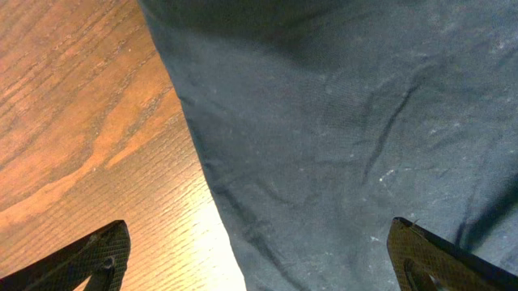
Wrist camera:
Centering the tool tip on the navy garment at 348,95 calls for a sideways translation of 59mm to the right.
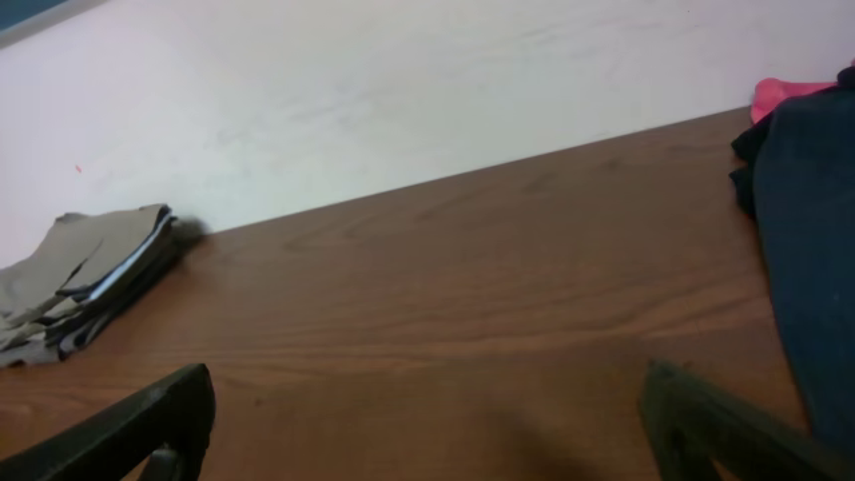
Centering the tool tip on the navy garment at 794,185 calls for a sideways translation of 288mm to the right.
